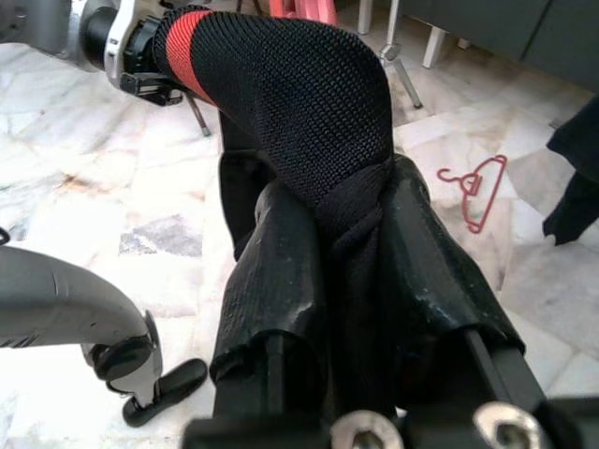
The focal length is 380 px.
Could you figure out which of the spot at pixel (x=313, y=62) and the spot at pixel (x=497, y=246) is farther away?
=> The spot at pixel (x=497, y=246).
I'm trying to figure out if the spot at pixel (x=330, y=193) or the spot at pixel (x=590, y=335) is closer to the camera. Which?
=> The spot at pixel (x=330, y=193).
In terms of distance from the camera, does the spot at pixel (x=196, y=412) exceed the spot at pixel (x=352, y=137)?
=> Yes.
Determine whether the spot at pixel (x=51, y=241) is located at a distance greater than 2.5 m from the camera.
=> No.
